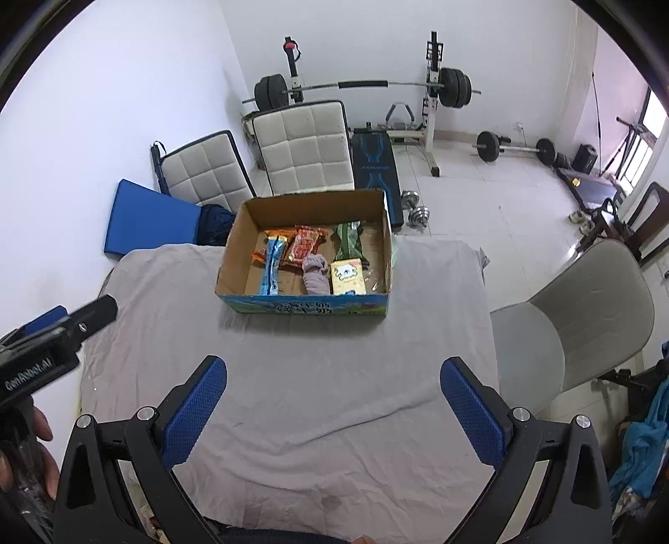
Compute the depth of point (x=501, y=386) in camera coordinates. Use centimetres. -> 62.2cm.
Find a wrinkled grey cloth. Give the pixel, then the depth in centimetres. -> (x=335, y=377), 45.7cm
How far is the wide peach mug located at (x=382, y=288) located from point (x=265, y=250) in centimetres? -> Not found.
